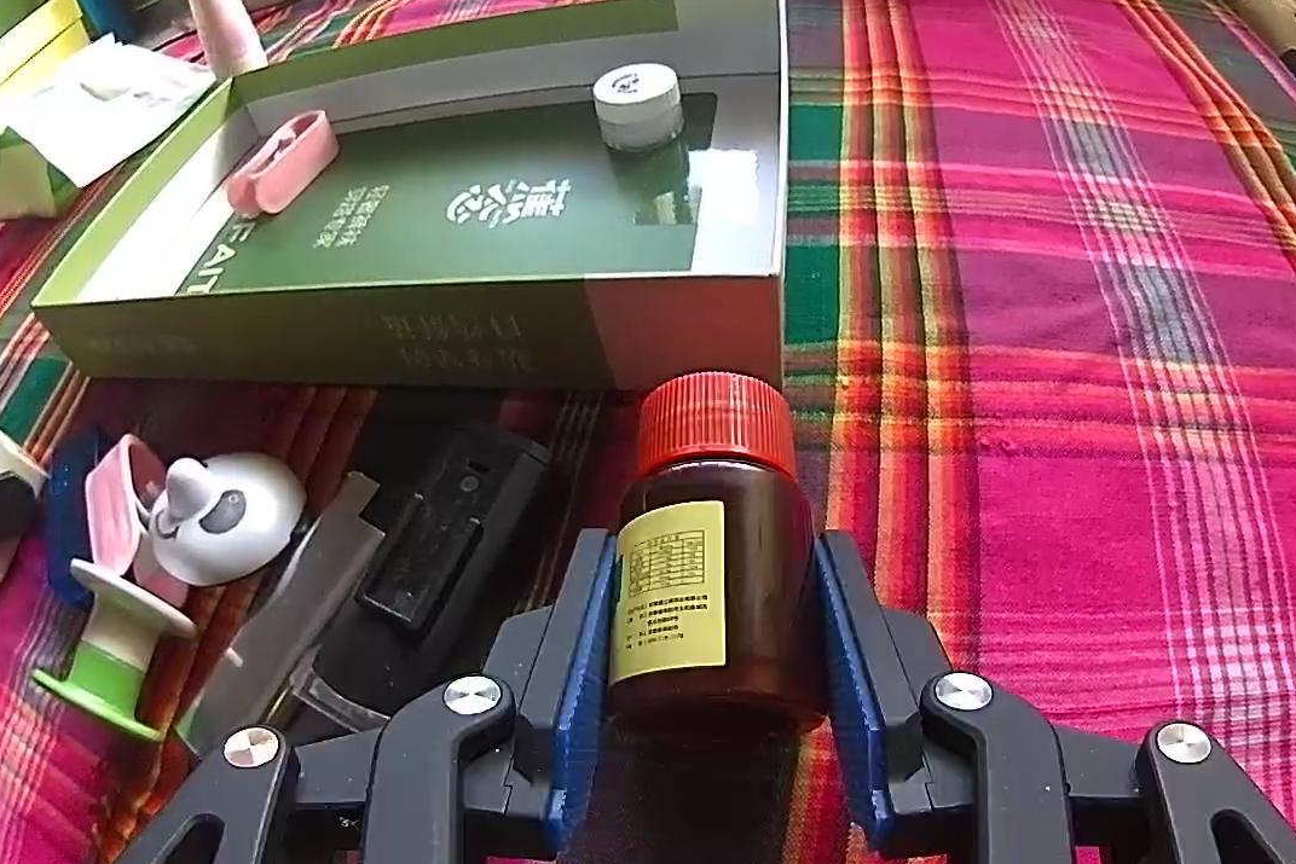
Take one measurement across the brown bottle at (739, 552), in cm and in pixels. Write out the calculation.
Real size: about 2.8 cm
Edge pixels: (619, 552), (810, 552)
Apparent size = 810 - 619 = 191 px
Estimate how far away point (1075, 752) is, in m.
0.07
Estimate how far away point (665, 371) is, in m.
0.16
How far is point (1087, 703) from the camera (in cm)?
11.0
